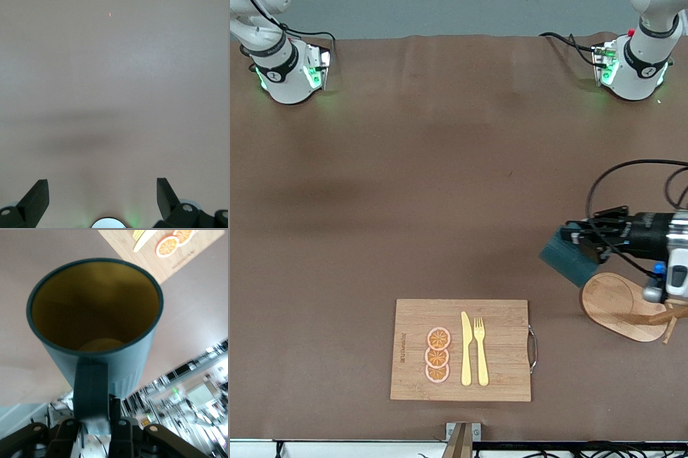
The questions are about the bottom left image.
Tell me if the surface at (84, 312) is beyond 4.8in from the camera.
Yes

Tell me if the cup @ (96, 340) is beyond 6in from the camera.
Yes

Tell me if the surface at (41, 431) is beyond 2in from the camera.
Yes

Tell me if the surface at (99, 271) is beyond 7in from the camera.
No

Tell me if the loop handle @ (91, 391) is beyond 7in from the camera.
No

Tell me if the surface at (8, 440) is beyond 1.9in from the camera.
Yes

